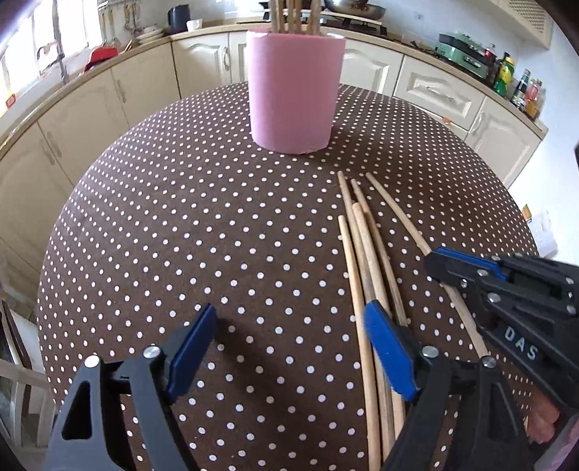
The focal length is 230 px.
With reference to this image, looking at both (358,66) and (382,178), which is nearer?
(382,178)

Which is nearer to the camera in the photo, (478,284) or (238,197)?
(478,284)

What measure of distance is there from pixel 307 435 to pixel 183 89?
1584 millimetres

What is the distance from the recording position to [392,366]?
7.5 cm

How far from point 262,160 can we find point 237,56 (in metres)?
1.102

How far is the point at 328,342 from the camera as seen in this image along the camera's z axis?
0.114 metres

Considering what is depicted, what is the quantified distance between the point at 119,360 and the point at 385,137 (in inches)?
12.66

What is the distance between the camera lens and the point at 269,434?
83mm

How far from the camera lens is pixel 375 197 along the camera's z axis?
0.177 meters

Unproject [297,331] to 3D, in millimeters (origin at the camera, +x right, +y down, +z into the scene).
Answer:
(4, 52, 117)

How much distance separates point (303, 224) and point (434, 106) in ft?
3.422

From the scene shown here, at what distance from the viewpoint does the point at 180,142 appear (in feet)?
0.693

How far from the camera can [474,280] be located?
98 mm

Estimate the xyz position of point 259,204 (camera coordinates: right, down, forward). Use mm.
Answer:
(-22, -23, 166)

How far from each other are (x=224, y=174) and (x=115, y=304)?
0.132 metres

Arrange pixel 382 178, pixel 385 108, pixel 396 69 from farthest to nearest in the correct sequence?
pixel 396 69 → pixel 385 108 → pixel 382 178

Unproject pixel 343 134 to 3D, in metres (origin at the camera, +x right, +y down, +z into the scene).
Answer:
(0.059, -0.112, 0.230)

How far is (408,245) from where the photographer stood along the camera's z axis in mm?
152

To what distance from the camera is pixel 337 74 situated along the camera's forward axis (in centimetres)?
14.7

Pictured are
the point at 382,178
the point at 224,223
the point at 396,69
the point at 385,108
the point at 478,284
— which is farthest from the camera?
the point at 396,69

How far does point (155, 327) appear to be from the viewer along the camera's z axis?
110 mm

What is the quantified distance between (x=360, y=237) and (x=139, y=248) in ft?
0.513

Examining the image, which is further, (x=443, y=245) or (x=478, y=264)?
(x=443, y=245)
